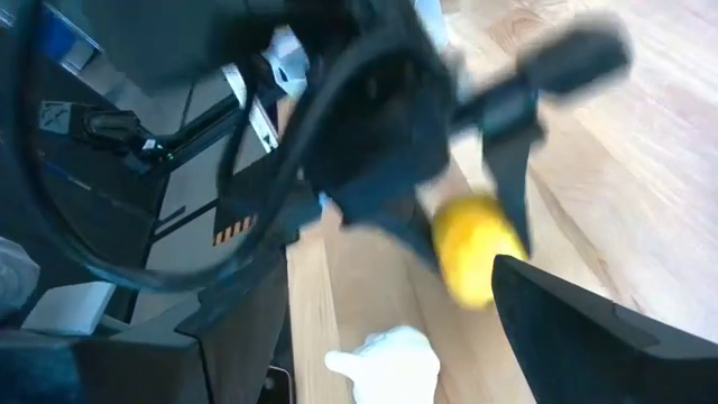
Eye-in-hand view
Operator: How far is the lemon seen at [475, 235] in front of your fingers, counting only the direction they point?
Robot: 77 millimeters
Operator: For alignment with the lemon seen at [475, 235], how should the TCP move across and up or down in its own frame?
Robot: Right by 49 millimeters, down by 26 millimeters
